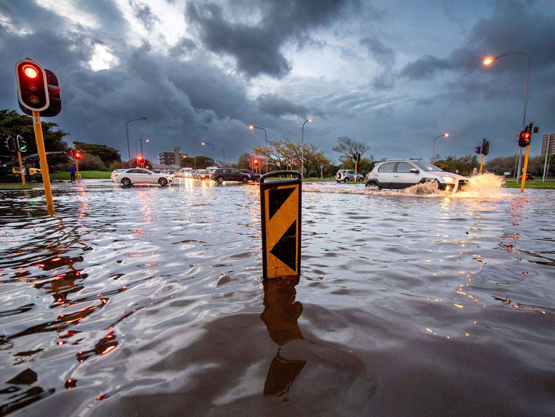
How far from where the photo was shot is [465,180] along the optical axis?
10984 millimetres

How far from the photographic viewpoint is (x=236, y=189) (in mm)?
17028

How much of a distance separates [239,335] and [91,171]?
61.1 m

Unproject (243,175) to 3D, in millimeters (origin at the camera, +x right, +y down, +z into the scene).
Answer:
(-3672, -3608, 29561)

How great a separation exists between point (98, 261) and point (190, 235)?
140 cm

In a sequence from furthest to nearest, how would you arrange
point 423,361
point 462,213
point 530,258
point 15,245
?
point 462,213, point 15,245, point 530,258, point 423,361

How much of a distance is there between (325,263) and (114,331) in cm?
192

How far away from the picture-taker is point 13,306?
2021mm

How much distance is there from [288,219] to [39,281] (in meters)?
2.28

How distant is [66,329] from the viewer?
5.58 feet

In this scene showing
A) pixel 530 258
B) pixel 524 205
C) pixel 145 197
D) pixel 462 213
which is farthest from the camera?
pixel 145 197

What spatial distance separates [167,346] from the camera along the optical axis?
1528mm

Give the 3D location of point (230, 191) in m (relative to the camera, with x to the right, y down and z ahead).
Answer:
(-2.60, -0.93, 15.10)

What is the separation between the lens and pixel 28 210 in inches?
278

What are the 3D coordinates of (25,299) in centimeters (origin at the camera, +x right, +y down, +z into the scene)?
(-193, 70, 213)

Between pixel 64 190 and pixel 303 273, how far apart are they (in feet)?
60.0

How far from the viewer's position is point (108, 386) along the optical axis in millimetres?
1231

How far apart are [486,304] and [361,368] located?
4.12 ft

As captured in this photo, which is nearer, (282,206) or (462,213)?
(282,206)

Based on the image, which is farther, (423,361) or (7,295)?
(7,295)

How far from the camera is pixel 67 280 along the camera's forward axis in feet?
8.13

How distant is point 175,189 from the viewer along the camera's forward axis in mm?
17262
